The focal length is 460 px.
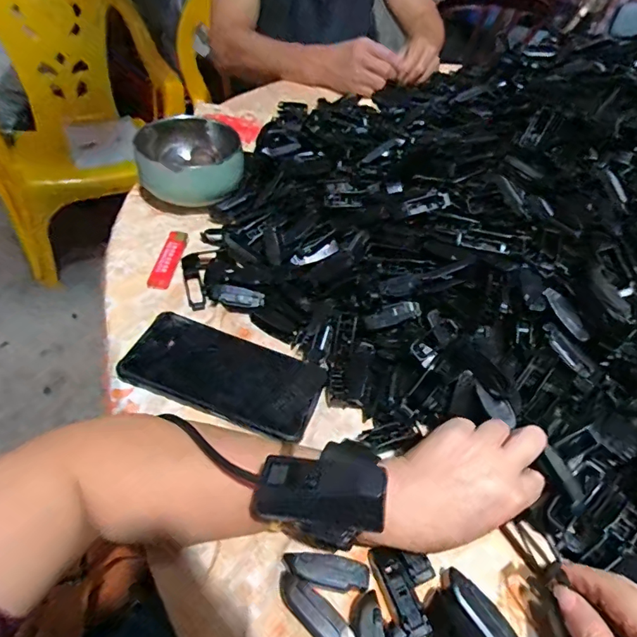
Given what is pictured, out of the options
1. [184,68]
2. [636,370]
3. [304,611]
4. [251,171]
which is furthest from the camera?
[184,68]

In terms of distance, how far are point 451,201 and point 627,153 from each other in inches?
6.73

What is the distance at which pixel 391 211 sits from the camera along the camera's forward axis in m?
0.445

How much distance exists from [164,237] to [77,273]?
116.8cm

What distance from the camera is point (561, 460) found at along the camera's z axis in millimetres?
329

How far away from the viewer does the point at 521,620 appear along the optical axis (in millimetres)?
301

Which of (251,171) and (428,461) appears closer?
(428,461)

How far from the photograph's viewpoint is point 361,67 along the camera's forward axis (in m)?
0.814

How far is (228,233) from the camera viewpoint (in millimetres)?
490

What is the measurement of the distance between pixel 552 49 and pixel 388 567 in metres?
0.657

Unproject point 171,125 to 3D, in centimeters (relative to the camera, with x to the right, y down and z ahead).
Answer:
(-17.1, -22.4, 53.4)

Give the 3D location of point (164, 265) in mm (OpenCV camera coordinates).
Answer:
(-158, -54, 472)

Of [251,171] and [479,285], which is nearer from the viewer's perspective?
[479,285]

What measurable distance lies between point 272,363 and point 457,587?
0.219 m

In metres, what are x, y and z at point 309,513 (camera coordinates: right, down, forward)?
(-0.005, 0.105, 0.248)

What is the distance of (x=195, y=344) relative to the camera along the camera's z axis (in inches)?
16.21

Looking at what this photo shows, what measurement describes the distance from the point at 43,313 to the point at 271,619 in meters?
1.400

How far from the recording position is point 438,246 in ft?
1.350

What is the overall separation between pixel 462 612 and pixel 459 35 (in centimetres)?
162.5

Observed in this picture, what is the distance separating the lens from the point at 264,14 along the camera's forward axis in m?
0.965

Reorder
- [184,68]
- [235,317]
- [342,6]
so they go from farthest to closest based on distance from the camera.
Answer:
[184,68], [342,6], [235,317]

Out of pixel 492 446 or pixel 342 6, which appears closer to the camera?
pixel 492 446

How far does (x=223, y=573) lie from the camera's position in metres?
0.295
